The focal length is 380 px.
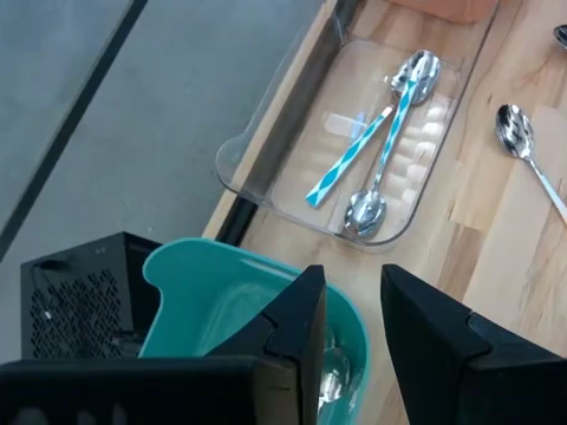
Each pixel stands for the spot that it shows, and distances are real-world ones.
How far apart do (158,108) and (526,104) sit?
1423mm

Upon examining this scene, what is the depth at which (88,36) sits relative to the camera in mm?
1770

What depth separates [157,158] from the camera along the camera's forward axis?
1.489m

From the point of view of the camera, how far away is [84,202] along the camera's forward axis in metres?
1.526

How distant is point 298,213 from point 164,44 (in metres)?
1.497

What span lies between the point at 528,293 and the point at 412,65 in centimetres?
25.1

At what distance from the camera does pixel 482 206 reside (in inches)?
13.95

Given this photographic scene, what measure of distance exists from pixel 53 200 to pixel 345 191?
1.514 metres

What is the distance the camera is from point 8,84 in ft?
5.972

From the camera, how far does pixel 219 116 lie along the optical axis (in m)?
1.468

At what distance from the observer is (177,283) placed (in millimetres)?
336

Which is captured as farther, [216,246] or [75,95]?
[75,95]

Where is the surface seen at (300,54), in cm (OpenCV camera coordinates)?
(2.1, -18.1, 44.0)

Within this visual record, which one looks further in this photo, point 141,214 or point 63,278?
point 141,214

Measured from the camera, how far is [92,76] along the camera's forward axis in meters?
1.694

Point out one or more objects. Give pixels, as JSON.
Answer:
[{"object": "clear bin", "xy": [251, 159]}]

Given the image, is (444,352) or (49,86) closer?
(444,352)

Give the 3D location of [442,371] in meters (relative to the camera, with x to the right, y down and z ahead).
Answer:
(0.028, 0.028, 0.064)
